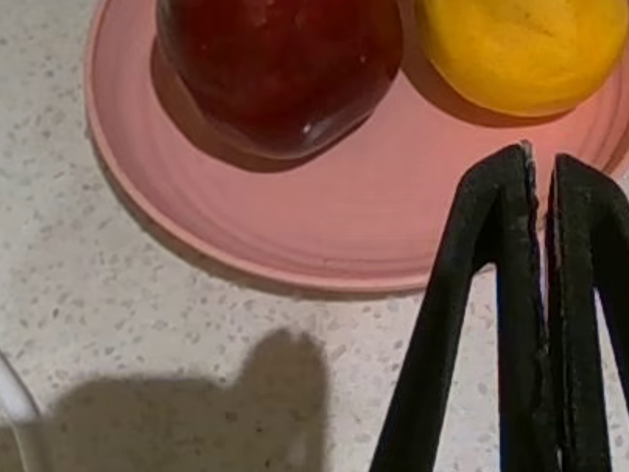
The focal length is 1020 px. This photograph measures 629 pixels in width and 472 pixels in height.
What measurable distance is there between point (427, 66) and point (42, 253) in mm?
143

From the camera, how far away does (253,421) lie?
0.996 feet

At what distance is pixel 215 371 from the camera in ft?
1.028

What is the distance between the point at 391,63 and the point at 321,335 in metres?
0.088

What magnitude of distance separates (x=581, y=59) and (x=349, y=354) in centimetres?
11.7

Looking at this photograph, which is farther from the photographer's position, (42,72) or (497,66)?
(42,72)

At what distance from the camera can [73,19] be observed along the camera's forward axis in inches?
15.40

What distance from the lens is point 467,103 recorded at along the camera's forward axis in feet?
1.130

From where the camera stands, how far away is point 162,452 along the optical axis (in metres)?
0.304

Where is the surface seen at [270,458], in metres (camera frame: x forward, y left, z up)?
(0.297, 0.012, -0.064)

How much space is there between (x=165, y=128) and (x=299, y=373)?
0.099m

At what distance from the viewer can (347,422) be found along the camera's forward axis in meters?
0.299

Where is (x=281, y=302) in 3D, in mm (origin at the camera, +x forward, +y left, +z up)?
(322, 9, -21)

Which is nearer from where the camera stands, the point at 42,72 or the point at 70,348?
the point at 70,348

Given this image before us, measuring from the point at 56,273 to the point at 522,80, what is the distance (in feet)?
0.531

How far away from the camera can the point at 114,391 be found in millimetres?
315

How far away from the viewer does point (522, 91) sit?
319 millimetres

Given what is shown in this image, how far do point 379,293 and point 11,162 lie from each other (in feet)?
0.452

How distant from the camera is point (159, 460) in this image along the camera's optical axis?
0.302m

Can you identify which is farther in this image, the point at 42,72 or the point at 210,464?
the point at 42,72

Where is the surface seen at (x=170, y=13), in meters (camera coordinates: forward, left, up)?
(0.292, 0.040, 0.063)
